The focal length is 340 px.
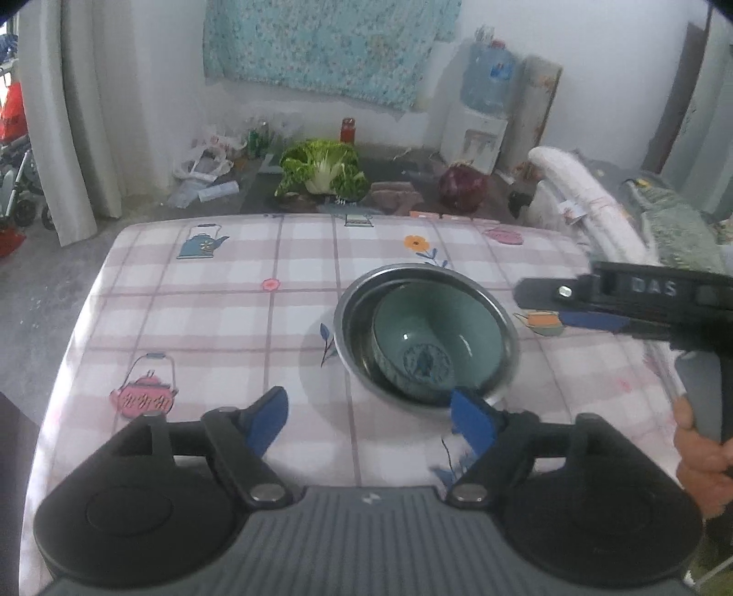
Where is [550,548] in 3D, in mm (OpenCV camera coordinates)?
(30, 39, 40)

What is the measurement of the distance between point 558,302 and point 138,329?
0.387 m

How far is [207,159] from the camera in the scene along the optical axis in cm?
150.0

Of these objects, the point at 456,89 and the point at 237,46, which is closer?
the point at 237,46

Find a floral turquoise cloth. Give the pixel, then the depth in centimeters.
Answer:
(330, 41), 139.7 centimeters

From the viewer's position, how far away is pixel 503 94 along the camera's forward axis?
4.793ft

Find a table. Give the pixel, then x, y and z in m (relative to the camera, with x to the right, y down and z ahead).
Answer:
[220,316], at (-0.157, 0.004, 0.338)

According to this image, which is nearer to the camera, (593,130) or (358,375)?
(358,375)

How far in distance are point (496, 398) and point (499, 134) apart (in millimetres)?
1833

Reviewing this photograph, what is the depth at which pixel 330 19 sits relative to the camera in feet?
4.260

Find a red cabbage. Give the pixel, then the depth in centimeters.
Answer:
(463, 185), 59.2 centimeters

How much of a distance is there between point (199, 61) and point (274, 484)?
6.974ft

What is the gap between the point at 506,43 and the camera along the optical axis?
1.322 meters

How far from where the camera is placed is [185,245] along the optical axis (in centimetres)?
40.6

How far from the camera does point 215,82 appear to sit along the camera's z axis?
1.478 meters

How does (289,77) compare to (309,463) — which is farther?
(289,77)

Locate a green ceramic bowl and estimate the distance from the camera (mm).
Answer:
(433,350), 310 mm

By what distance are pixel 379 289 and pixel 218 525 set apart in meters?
0.280

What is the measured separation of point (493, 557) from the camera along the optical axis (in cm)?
4.2

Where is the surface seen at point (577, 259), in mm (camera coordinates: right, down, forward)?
(352, -90, 497)

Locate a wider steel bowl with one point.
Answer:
[347, 321]

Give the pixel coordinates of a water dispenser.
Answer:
(479, 119)

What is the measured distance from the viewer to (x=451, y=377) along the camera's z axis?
0.959ft
